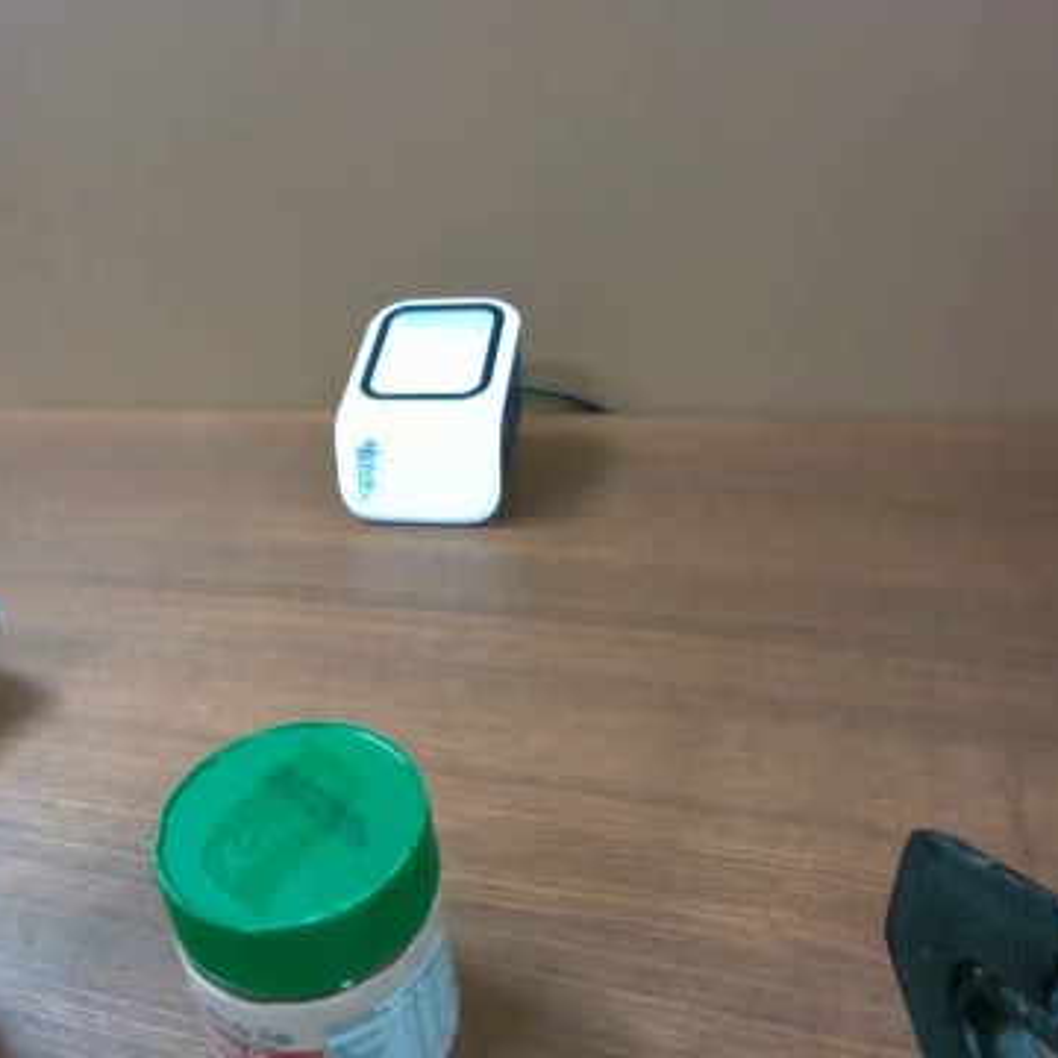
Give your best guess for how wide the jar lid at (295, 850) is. 61 mm
